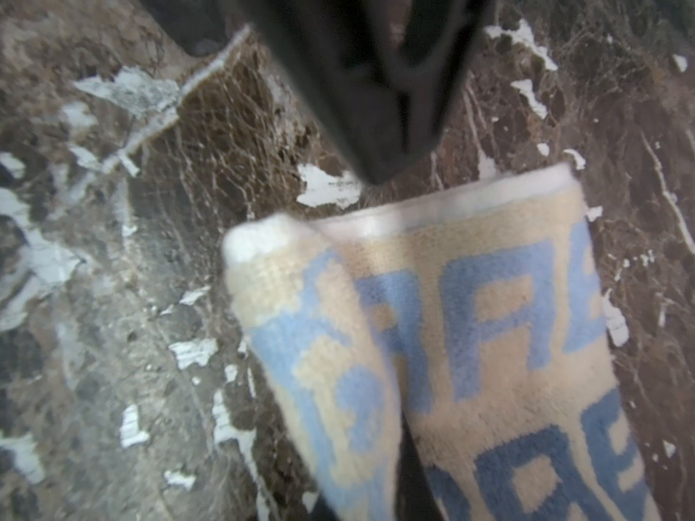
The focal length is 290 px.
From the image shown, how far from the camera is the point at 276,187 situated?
0.342 feet

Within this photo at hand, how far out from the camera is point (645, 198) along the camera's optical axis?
13.2cm

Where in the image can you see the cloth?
(477, 324)

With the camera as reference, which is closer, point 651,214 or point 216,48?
point 216,48

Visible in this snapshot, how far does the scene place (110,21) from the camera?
102mm

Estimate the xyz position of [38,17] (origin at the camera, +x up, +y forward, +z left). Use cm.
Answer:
(7.0, 9.9, 9.4)

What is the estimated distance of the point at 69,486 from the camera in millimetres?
87

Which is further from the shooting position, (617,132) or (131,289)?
(617,132)

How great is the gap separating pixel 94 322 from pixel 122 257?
1.9 centimetres

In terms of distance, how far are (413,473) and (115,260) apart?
3.95 inches

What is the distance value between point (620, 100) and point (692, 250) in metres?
0.081

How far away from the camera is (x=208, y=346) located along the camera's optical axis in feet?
0.313

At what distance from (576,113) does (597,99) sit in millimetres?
17

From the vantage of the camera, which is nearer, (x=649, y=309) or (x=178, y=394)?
(x=178, y=394)

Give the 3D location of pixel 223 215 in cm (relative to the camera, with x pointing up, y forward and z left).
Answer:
(1.4, 10.1, 4.0)

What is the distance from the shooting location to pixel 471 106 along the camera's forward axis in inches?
4.77

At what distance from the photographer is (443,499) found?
8.6 cm

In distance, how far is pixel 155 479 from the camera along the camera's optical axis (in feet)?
0.294
